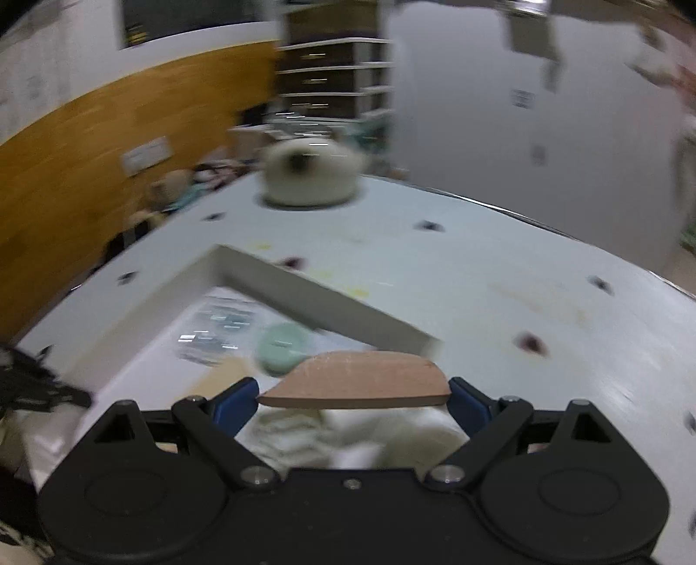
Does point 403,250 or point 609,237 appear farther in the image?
point 609,237

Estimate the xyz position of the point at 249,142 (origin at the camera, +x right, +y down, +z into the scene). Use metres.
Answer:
(-0.398, -0.599, 1.065)

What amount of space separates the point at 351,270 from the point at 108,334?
0.28 metres

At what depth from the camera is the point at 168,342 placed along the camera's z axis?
12.01 inches

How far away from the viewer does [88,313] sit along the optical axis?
34.6 centimetres

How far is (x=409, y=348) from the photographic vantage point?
250 millimetres

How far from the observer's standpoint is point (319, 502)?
0.05 metres

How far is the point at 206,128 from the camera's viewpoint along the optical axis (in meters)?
1.00

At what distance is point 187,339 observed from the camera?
0.30 meters

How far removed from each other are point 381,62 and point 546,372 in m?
1.04

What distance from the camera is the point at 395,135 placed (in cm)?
107.9

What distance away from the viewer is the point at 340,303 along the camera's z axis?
27.6 centimetres

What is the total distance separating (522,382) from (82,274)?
118.6 centimetres

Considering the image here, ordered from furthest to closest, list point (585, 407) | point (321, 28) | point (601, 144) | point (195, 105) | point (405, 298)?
point (195, 105) → point (321, 28) → point (601, 144) → point (405, 298) → point (585, 407)

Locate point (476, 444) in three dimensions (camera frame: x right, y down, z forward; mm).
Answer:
(28, 33, 66)

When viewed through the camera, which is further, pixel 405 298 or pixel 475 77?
pixel 475 77

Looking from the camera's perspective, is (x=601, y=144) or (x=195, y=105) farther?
(x=195, y=105)

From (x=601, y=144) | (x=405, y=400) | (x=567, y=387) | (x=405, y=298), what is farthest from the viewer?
(x=601, y=144)

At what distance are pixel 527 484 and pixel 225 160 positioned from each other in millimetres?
1298

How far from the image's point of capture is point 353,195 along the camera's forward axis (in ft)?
1.68

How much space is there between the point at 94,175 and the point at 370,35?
38.64 inches

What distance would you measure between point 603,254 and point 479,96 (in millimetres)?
731

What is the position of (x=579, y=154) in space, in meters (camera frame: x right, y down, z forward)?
(0.683, -0.449, 0.732)
